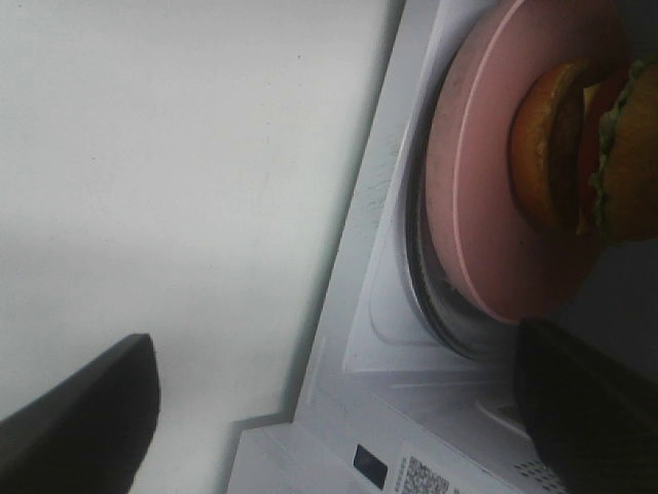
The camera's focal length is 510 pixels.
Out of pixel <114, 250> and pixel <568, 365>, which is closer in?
Pixel <568, 365> is closest.
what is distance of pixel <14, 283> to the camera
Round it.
I'd say 0.21 m.
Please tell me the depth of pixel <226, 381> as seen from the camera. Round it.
0.29 m from the camera.
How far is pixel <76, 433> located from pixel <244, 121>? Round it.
I get 0.20 m.
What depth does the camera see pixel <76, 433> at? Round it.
Somewhere near 0.08 m.
